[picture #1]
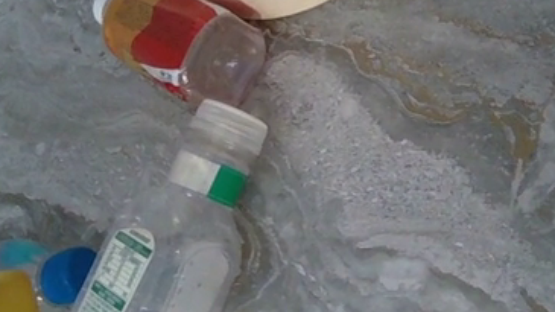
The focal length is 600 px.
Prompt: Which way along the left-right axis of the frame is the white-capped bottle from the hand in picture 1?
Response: left

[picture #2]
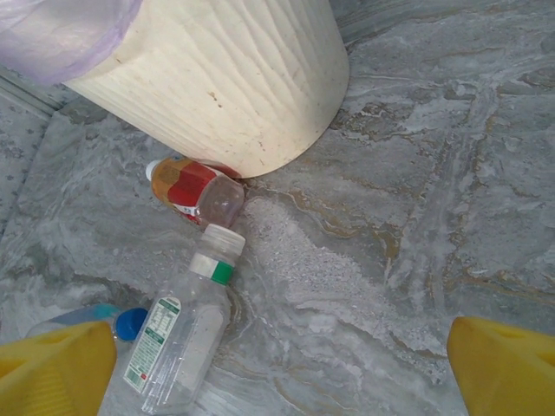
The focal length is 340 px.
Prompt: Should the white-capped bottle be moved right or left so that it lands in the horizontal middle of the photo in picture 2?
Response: right

